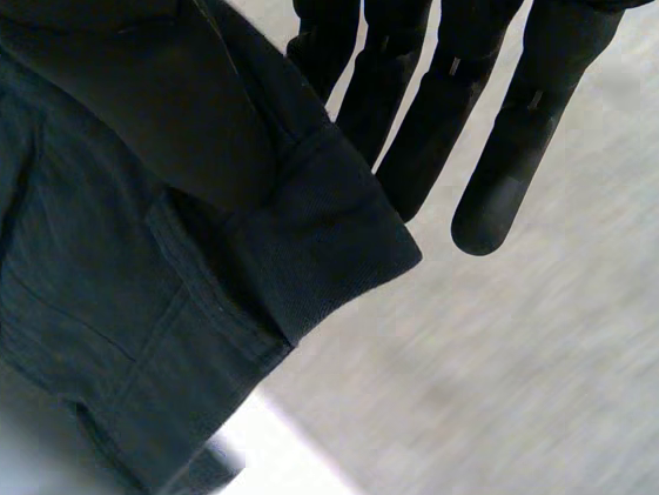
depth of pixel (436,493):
21.0 inches
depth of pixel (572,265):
20.1 inches
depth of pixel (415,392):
21.3 inches
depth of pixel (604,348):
20.0 inches
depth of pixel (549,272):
20.3 inches
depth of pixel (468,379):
20.9 inches
